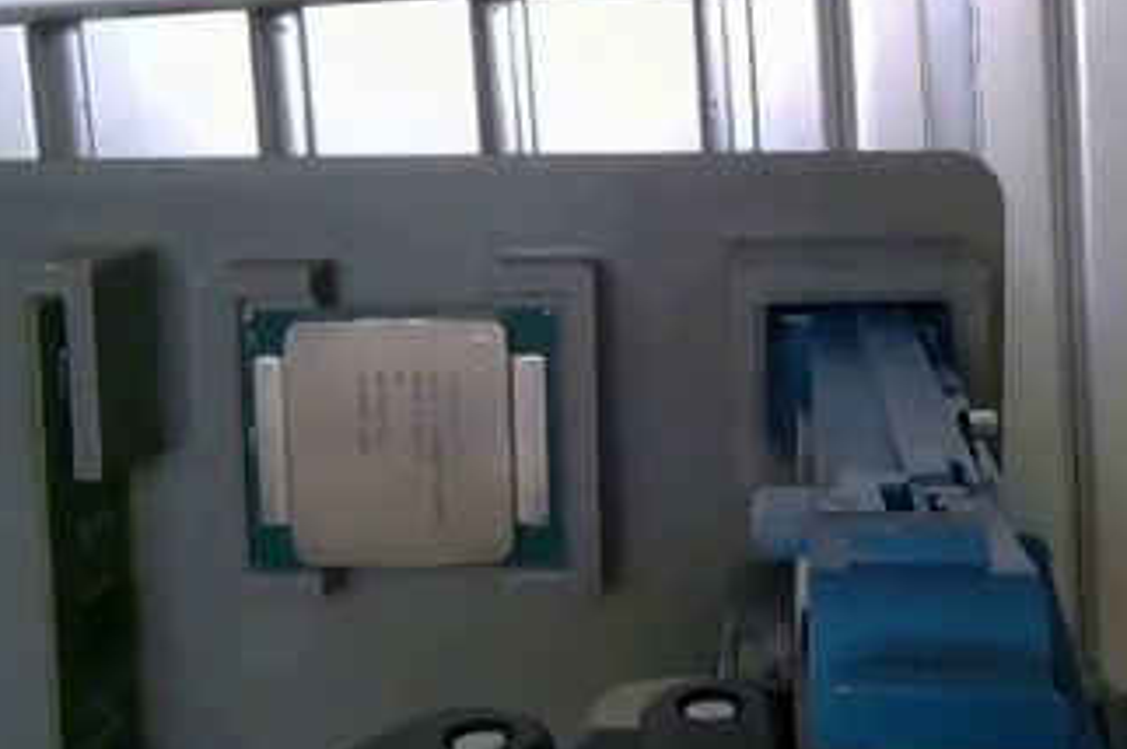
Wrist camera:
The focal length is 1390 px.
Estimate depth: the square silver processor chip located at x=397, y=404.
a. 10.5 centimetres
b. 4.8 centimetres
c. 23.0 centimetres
c
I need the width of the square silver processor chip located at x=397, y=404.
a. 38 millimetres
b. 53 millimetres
a
